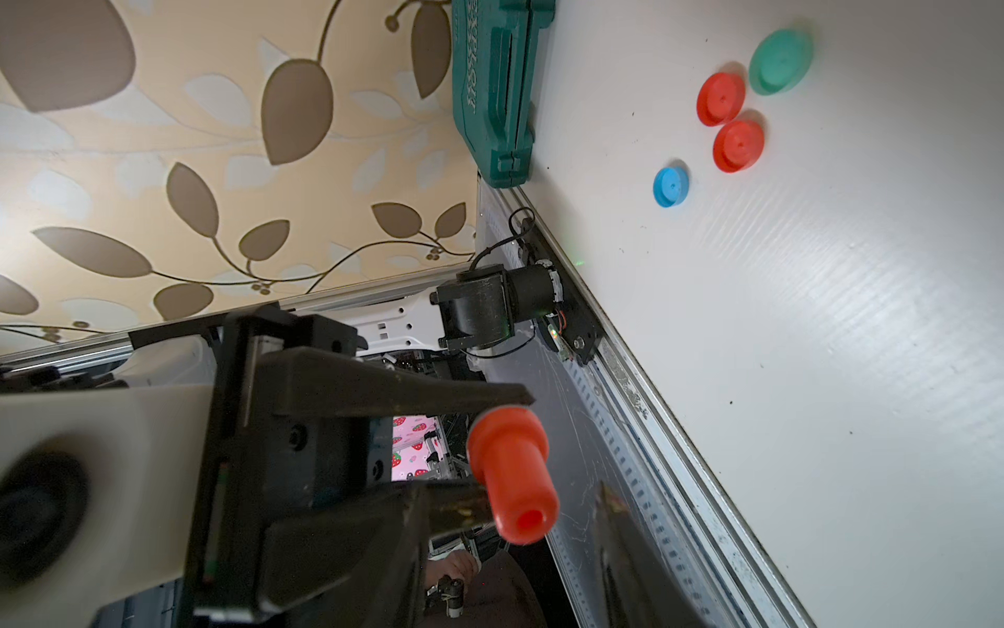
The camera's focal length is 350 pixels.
Prompt: Cropping in from just one edge, from which edge, top or bottom, would the blue cap at (671, 188) survive longer than the red cap at (723, 92)?
Response: top

Prompt: Should the camera pan right to bring the blue cap at (671, 188) to the centre of the shot?
Response: yes

Prompt: Want the blue cap at (671, 188) closer to the image centre? Push it from which side, right or left?
Response: right

Prompt: To drag the red cap at (723, 92) toward the centre of the photo, which way should it be pulled, right or left?
Response: left

